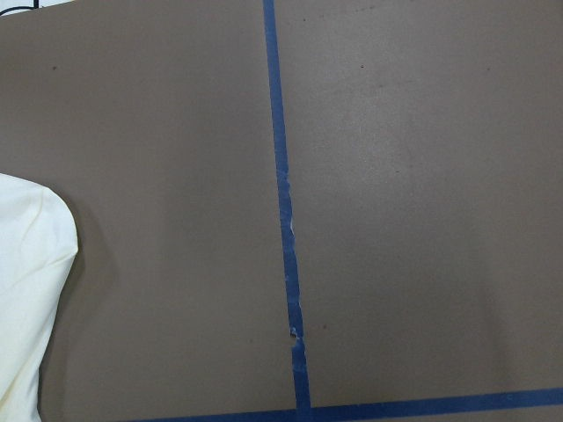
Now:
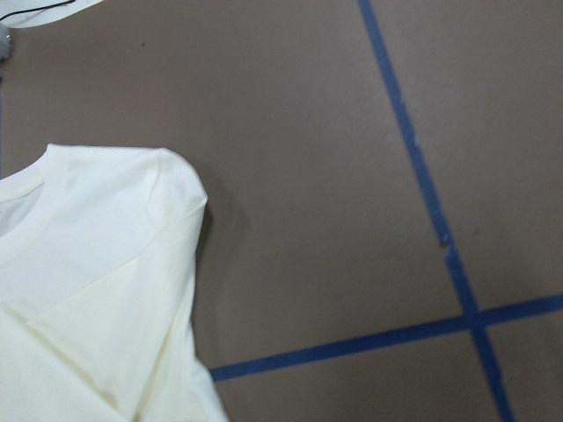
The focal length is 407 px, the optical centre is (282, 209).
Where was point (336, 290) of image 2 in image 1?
[185, 364]
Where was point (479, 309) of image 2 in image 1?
[312, 405]
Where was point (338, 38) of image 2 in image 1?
[239, 105]
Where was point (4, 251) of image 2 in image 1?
out of view
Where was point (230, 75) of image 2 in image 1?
[131, 121]
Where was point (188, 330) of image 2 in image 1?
[33, 383]
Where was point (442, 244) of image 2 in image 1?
[291, 335]
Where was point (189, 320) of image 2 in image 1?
[36, 373]
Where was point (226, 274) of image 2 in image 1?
[84, 330]
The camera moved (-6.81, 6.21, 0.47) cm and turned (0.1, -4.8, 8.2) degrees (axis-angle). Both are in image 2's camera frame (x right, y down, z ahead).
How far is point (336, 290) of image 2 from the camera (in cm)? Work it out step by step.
Match in image 1: (185, 364)
Lens distortion: small
Corrected for the turn = (185, 364) rotated by (-0.1, 4.8, -8.2) degrees = (243, 372)
Disparity in x = 243 - 336 = -93 px
Pixels from centre = 243 - 282 = -39 px
Depth = (focal length × move right - pixels from centre × move ahead) / disparity = (407 × (-6.81) - (-39) × 0.47) / (-93) = (-2771.67 - (-18.33)) / (-93) = -2753.34 / (-93) = 29.6 cm
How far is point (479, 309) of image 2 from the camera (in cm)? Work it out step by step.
Match in image 1: (312, 405)
Lens distortion: small
Corrected for the turn = (312, 405) rotated by (-0.1, 4.8, -8.2) degrees = (375, 400)
Disparity in x = 375 - 479 = -104 px
Pixels from centre = 375 - 282 = 93 px
Depth = (focal length × move right - pixels from centre × move ahead) / disparity = (407 × (-6.81) - 93 × 0.47) / (-104) = (-2771.67 - 43.71) / (-104) = -2815.38 / (-104) = 27.1 cm
